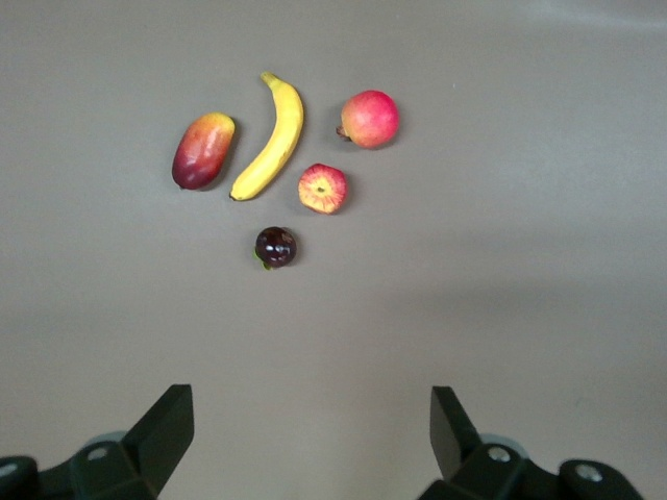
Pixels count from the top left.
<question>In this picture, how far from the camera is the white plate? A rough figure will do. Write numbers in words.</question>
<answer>Not in the image.</answer>
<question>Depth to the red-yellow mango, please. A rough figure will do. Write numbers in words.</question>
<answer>Fifty-six centimetres.</answer>
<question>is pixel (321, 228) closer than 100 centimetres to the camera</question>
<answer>Yes.</answer>
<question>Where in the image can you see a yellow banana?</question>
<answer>(272, 138)</answer>
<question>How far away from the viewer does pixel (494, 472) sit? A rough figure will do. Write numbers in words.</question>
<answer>Ten centimetres.</answer>
